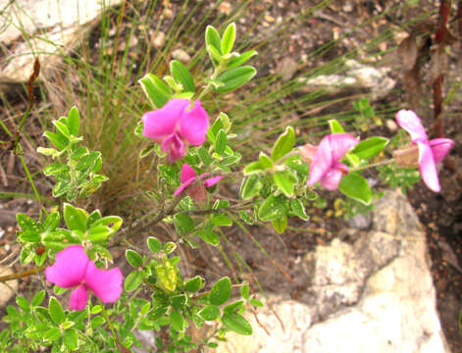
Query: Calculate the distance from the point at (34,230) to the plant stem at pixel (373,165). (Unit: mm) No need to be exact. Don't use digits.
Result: One hundred twenty-one millimetres
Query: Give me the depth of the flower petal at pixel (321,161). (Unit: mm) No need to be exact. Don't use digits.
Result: One hundred seventy-two millimetres
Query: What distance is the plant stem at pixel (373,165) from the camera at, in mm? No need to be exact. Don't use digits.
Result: One hundred seventy-six millimetres
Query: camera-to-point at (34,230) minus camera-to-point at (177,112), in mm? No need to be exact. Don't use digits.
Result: Forty-seven millimetres
